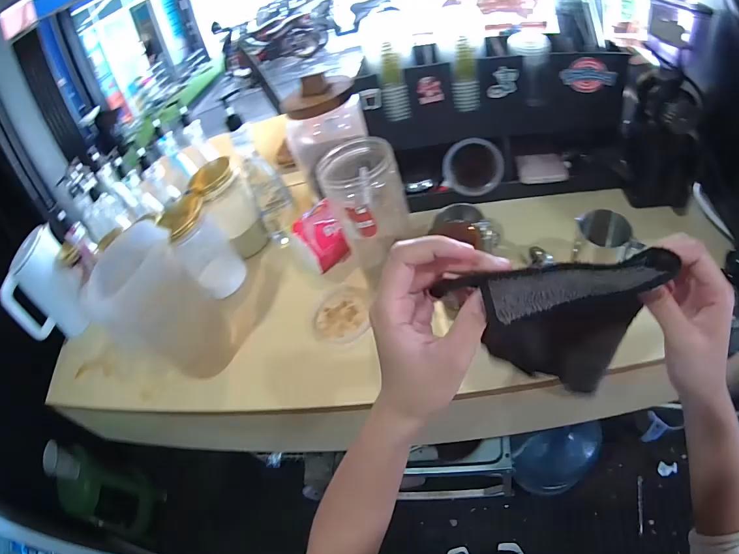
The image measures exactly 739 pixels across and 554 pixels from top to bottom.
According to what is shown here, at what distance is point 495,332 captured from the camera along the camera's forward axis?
1.236ft

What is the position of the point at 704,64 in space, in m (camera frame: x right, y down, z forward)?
(0.444, -0.319, 0.356)

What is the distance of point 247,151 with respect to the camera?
581 millimetres

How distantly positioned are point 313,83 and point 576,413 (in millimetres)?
666

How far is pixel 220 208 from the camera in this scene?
0.63 m

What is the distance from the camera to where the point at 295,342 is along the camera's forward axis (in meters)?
0.57

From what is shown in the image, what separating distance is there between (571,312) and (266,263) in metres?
0.53

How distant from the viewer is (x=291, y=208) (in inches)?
27.27

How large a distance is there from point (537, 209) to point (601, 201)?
0.12m

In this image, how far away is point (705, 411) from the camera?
0.19 m

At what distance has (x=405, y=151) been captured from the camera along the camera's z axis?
640mm

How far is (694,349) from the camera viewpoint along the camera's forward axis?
0.18 meters

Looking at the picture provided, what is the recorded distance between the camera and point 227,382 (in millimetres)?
554

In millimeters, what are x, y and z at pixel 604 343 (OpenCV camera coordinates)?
(197, 58, 295)

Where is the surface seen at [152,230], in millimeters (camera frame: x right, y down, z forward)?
(-281, -57, 455)

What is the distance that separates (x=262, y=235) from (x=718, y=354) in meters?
0.68
